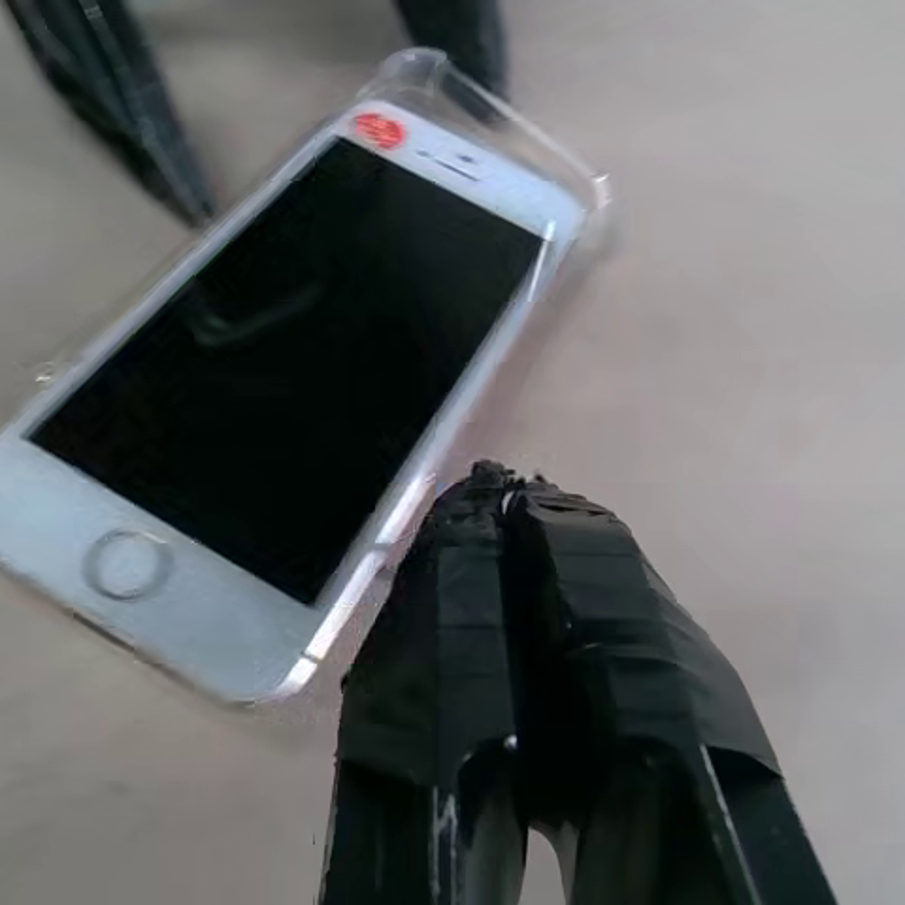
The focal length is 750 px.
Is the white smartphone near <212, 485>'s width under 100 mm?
yes
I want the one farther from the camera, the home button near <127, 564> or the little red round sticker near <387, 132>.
the little red round sticker
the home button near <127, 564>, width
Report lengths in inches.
0.5 in
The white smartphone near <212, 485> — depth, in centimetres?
11.8 cm
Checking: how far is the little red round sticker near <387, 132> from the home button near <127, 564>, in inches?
4.1 in
